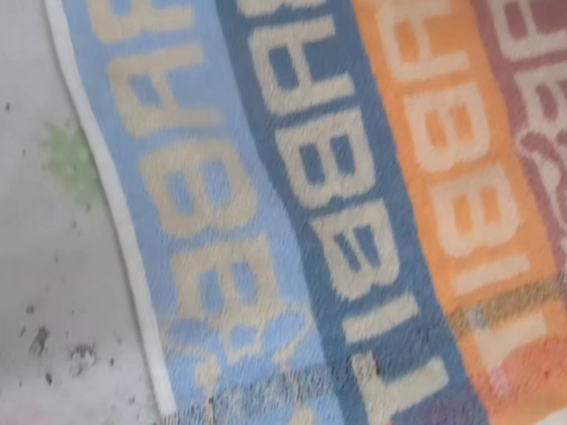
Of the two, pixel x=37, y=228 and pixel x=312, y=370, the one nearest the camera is pixel x=37, y=228.
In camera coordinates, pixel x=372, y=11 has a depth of 232 millimetres.
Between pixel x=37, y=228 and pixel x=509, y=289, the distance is 205 millimetres.
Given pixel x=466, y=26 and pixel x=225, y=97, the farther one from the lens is pixel x=466, y=26.
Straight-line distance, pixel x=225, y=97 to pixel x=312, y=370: 111 millimetres.
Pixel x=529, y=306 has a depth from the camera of 240 millimetres.
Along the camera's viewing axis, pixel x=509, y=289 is 237 millimetres out.
